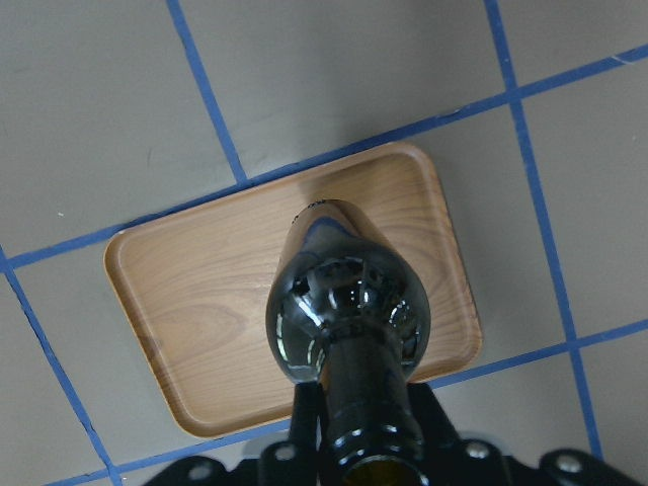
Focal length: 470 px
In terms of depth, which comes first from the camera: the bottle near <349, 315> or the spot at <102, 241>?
bottle near <349, 315>
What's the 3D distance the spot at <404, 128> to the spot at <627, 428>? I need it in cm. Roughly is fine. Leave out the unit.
37
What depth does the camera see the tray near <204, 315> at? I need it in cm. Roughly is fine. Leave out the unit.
45
